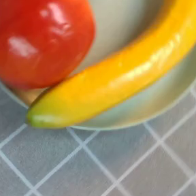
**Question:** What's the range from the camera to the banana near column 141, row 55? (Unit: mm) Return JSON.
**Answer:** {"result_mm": 262}

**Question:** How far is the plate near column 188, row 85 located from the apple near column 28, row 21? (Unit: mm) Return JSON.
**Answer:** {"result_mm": 131}

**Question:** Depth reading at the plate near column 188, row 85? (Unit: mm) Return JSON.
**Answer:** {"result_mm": 297}

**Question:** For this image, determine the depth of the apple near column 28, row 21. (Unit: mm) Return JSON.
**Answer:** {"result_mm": 224}

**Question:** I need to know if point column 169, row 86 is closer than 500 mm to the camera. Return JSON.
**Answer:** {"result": true}

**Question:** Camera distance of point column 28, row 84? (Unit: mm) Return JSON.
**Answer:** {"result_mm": 242}

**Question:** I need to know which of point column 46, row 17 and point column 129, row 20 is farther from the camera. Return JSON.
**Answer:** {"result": "point column 129, row 20"}

